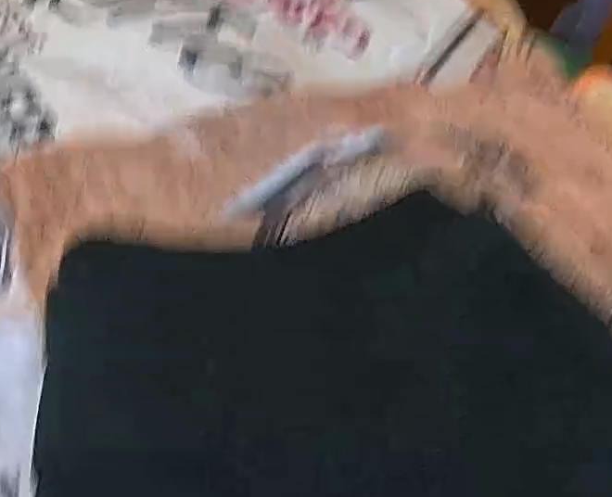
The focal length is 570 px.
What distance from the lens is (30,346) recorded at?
0.193m

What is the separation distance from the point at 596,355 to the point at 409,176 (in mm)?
145

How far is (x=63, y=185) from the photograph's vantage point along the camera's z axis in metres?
0.253

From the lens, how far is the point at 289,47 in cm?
35.5

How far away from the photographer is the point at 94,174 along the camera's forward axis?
263mm

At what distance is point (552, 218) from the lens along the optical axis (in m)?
0.316

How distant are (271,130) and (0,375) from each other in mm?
190

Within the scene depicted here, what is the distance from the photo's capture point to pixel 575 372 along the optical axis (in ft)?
0.554

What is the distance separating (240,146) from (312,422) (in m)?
0.183

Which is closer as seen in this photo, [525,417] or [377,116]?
[525,417]

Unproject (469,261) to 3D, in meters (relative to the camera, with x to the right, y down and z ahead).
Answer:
(0.059, 0.002, 0.199)

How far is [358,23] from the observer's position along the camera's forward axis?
1.353ft

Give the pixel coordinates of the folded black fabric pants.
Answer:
(326, 384)

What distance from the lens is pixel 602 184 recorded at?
356 millimetres

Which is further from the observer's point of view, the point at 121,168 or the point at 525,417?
the point at 121,168

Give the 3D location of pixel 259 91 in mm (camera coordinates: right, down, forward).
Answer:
(-23, -91, 319)

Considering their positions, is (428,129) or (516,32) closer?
(428,129)

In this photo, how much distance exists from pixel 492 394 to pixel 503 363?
0.012m
